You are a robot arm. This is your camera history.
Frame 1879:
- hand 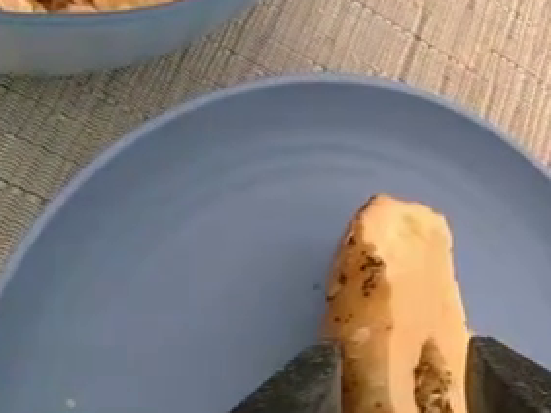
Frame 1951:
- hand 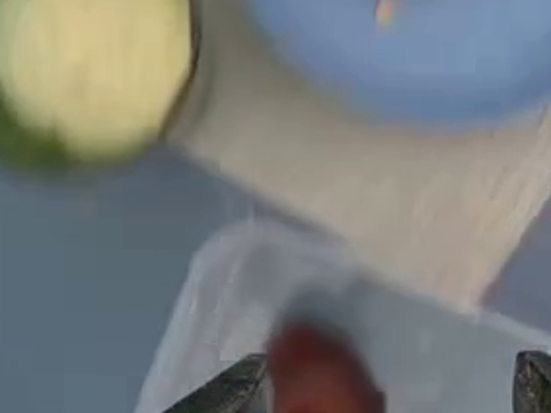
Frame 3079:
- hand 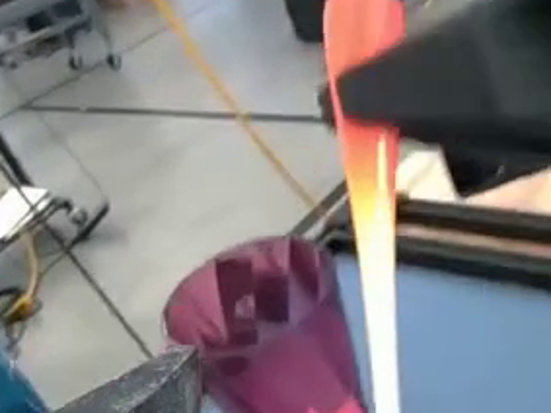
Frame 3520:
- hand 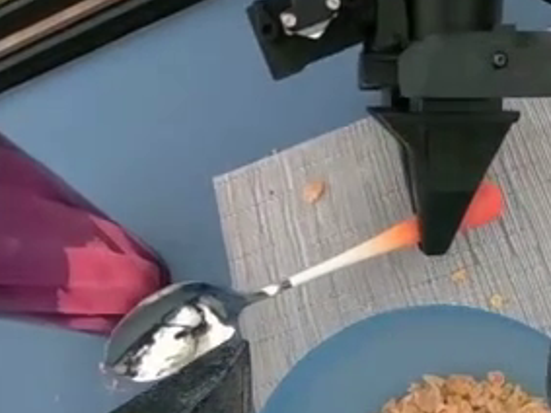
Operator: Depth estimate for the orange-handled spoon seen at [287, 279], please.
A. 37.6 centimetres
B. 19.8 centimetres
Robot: A.
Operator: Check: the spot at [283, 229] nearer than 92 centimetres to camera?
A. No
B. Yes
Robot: B.
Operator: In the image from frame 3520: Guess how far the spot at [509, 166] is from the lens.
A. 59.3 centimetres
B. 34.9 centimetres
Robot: B.
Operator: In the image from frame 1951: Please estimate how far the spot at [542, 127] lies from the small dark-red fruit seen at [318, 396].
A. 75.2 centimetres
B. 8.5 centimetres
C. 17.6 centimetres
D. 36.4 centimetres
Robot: C.
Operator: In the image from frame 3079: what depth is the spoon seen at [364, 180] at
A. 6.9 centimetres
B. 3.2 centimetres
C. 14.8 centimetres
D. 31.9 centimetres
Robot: C.
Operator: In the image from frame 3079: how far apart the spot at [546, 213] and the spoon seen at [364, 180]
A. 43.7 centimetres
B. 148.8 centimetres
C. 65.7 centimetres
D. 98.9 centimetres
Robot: A.
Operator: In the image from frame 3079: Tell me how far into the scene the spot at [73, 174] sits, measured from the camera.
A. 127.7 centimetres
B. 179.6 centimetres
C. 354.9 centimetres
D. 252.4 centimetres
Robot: C.
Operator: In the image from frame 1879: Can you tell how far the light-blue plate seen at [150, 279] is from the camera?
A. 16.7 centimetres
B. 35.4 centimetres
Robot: A.
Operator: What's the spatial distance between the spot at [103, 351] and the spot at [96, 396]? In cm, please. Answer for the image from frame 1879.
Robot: 1.1 centimetres.
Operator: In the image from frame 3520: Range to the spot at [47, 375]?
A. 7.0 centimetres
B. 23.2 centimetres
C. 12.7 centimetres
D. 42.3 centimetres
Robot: D.
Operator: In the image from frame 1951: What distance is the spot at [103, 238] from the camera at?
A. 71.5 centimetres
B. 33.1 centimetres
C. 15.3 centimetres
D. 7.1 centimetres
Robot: B.
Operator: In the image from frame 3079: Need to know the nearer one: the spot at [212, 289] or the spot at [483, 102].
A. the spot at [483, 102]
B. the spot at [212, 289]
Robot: A.
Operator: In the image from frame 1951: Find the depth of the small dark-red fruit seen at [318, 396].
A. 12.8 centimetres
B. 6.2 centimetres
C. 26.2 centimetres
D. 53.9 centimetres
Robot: C.
